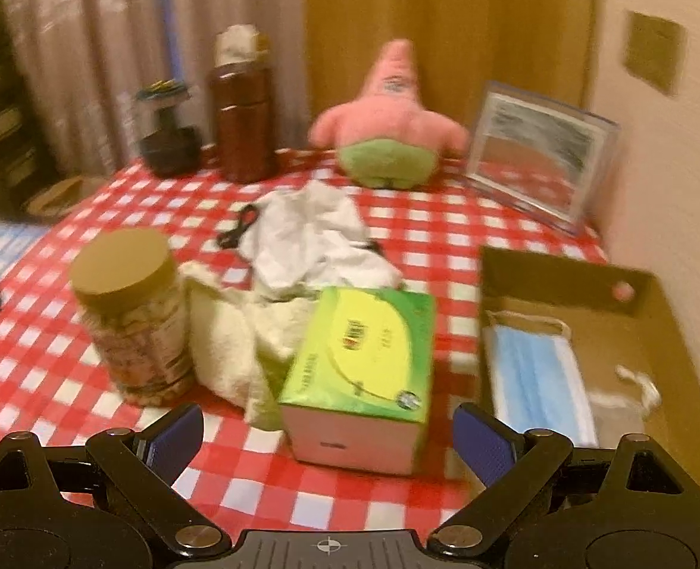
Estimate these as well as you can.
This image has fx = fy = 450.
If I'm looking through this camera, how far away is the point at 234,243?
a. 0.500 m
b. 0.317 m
a
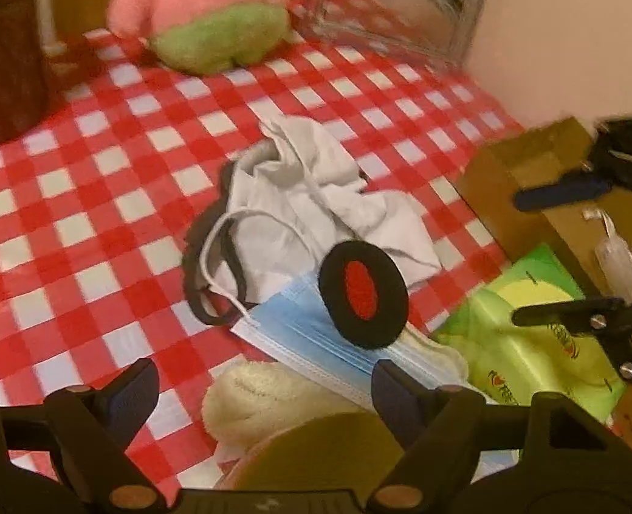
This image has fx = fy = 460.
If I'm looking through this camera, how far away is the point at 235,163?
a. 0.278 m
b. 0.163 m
a
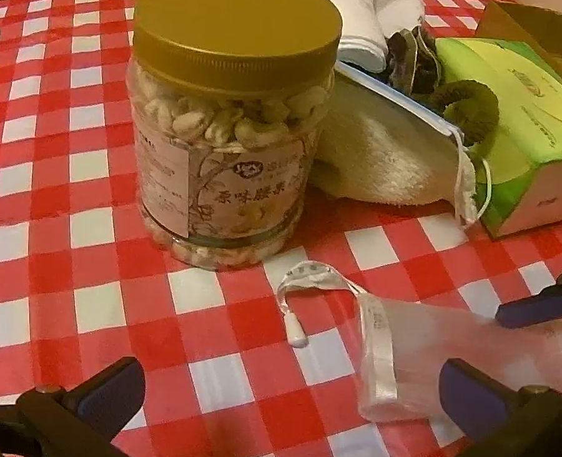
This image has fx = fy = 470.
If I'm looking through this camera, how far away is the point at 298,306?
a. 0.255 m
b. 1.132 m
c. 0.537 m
a
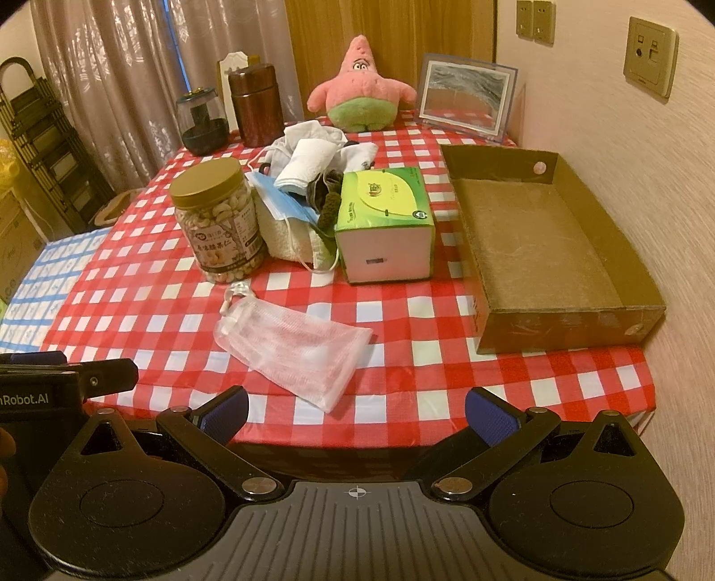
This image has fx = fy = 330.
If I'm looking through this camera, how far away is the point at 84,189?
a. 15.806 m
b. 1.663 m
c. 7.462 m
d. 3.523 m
b
